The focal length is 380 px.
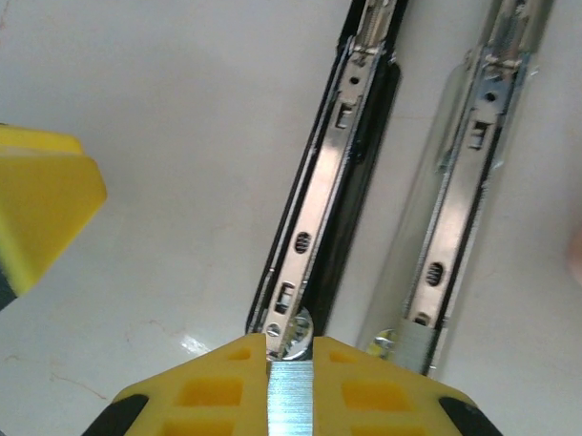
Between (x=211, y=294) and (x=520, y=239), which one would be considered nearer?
(x=520, y=239)

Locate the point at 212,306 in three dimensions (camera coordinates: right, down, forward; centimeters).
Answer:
(-4.0, 4.5, 19.0)

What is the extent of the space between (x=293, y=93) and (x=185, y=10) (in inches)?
3.41

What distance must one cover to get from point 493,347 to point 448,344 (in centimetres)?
1.8

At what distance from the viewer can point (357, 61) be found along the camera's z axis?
0.524 feet

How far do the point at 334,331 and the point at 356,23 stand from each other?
13.8 centimetres

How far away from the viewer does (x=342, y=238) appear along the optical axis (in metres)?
0.171

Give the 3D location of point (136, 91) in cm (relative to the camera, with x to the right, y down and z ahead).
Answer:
(-9.0, -7.4, 21.7)

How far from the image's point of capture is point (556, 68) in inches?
6.40

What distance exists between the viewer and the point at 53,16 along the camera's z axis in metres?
0.241

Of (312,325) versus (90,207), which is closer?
(90,207)

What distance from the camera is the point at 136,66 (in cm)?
21.9

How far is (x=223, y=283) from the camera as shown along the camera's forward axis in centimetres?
19.0

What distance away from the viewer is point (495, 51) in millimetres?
144

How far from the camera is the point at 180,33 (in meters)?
0.214

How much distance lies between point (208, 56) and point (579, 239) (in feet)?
0.650

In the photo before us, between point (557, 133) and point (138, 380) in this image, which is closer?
point (557, 133)

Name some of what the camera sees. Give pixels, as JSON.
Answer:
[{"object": "staple strip", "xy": [289, 413]}]
